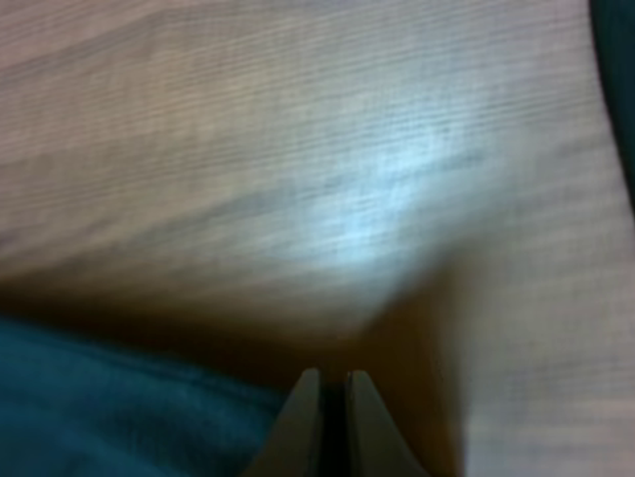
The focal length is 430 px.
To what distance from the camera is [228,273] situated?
0.223 m

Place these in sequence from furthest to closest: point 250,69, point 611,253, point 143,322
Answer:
point 143,322
point 250,69
point 611,253

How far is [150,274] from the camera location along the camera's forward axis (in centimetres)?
23.3

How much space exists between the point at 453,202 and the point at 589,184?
0.058 meters

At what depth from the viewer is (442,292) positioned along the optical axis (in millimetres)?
198

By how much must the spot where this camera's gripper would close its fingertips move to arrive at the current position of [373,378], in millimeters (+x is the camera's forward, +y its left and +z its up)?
(112, -24, -33)

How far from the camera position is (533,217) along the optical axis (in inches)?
7.35

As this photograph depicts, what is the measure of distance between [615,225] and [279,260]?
0.153 m

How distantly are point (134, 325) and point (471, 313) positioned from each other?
0.579ft

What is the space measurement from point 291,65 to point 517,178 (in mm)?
119

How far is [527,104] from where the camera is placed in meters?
0.185

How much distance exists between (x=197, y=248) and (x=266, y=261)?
3.8 centimetres

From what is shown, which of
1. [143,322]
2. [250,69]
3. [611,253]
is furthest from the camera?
[143,322]

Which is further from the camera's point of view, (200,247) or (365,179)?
(200,247)

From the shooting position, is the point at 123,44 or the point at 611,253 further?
the point at 123,44

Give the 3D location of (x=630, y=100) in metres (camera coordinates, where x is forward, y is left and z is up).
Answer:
(0.170, -0.129, 0.057)

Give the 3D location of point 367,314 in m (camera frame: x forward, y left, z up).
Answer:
(0.207, -0.024, -0.037)

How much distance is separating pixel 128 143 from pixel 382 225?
5.61 inches

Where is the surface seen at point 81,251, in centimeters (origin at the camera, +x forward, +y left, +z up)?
(24.3, 13.1, -0.7)

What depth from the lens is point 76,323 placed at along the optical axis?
0.246 meters

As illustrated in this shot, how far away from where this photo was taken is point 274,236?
0.216 meters

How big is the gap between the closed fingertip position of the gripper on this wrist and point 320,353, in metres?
0.120

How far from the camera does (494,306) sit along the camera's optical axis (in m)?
0.193

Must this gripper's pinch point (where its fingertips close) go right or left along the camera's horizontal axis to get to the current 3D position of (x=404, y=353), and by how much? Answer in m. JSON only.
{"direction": "right", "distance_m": 0.038}

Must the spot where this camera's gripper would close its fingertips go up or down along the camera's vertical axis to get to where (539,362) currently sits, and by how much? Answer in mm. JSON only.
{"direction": "down", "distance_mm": 21}

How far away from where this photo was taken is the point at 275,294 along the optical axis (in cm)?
21.7
